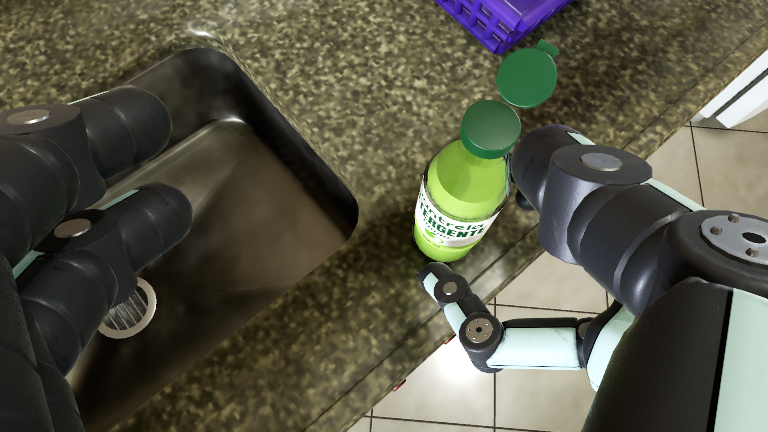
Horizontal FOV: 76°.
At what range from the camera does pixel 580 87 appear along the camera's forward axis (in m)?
0.498

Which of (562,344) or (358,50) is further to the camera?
(358,50)

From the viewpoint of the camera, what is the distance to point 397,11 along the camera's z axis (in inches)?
20.68

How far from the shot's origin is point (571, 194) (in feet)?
0.395

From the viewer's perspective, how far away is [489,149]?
0.261 m

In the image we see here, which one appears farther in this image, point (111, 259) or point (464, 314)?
point (464, 314)

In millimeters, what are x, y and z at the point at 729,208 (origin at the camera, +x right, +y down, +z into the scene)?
(1016, -22, 1456)

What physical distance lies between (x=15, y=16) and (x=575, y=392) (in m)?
1.324

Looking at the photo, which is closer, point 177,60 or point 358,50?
point 358,50

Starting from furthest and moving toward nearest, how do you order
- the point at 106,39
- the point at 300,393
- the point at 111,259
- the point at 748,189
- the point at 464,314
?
1. the point at 748,189
2. the point at 106,39
3. the point at 300,393
4. the point at 464,314
5. the point at 111,259

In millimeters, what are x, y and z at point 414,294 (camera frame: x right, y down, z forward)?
(26, 67, 420)

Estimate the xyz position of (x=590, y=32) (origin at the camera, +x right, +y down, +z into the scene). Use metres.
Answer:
(0.218, -0.194, 0.522)

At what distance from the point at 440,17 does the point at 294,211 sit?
0.920 ft

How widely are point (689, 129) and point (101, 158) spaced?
1.773 metres

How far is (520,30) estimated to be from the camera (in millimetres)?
424

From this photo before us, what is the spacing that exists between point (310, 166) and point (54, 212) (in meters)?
0.446

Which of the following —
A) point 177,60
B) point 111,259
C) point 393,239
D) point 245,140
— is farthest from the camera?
point 245,140

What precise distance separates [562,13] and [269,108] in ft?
1.087

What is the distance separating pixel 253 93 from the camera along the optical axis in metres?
0.554

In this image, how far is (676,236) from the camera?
9.2 cm

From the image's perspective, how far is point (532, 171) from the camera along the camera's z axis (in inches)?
5.45

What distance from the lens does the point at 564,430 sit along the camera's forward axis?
123.2 cm

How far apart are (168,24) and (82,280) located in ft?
1.552
